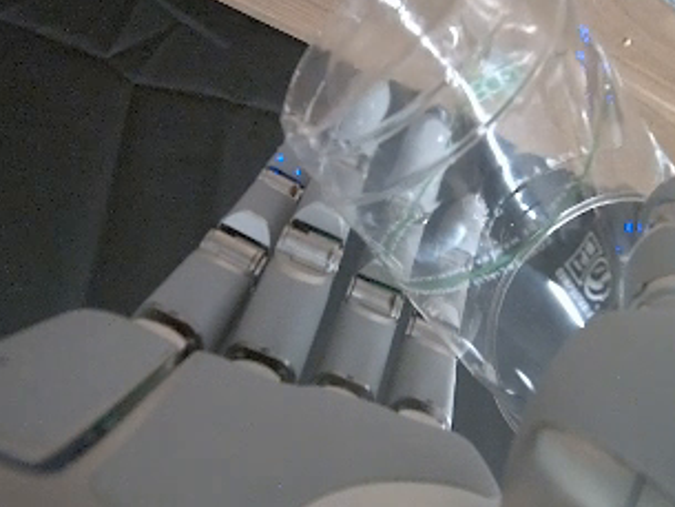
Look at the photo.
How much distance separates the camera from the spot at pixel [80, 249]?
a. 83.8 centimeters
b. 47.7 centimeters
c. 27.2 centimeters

b

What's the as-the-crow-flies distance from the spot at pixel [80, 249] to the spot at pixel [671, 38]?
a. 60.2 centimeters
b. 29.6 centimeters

a

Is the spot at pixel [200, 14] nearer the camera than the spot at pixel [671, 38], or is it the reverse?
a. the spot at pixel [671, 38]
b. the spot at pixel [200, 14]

a

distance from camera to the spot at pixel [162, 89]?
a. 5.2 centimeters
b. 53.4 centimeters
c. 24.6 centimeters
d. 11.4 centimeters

b

